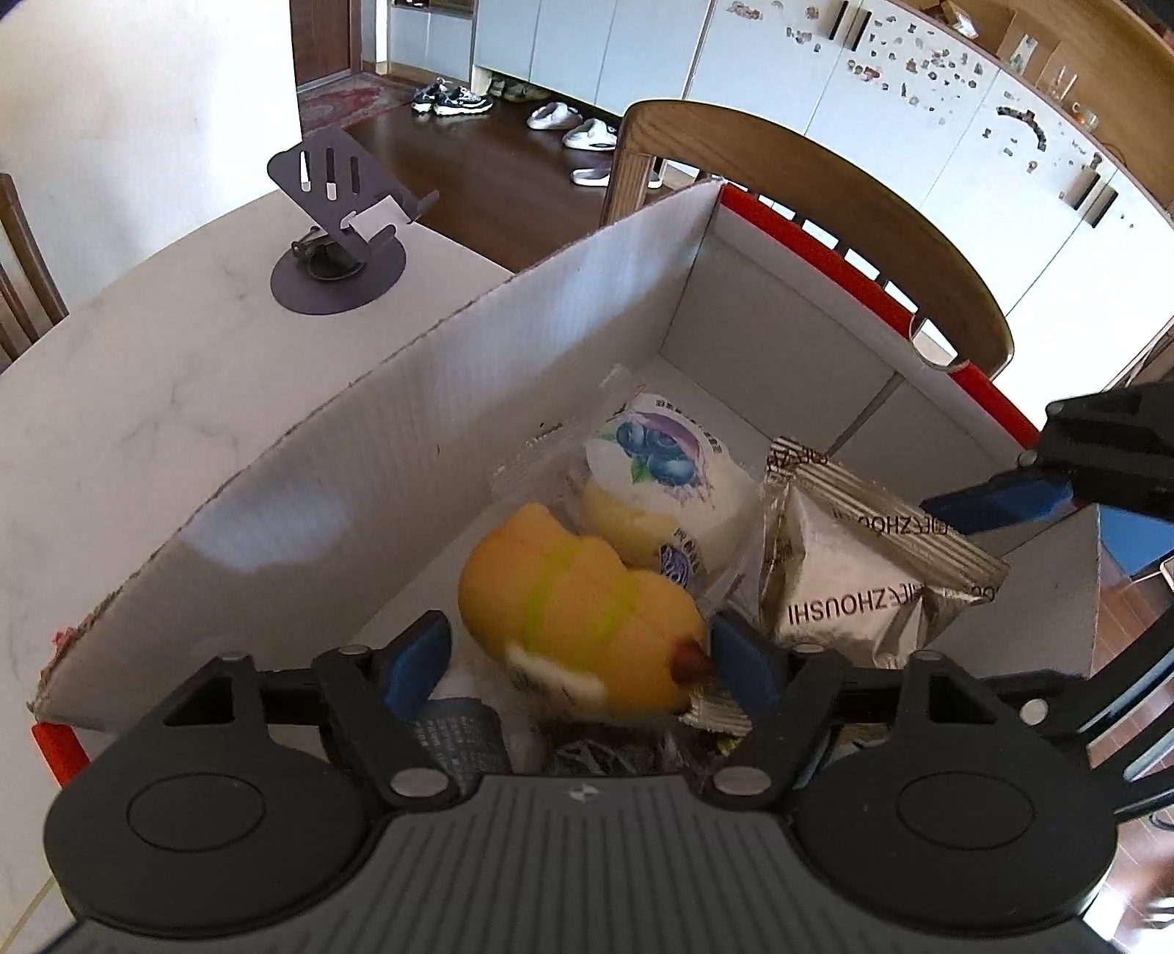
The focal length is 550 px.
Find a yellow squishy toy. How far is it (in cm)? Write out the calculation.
Pixel: (580, 610)
Edges: (469, 554), (670, 674)
Size in pixels = √((670 − 469)² + (674 − 554)²) = 234 px
Real size ≈ 6.4 cm
Depth = focal length × real size ÷ size in pixels = 550 × 6.4 ÷ 234 = 15.0 cm
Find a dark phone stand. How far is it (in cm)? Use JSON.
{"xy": [338, 228], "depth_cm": 22.7}
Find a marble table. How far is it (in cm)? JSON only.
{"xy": [147, 353], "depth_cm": 23.6}
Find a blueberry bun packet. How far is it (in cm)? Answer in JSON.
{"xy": [661, 470], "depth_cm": 18.6}
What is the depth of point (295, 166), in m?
0.213
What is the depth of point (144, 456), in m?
0.209
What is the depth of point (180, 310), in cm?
25.4
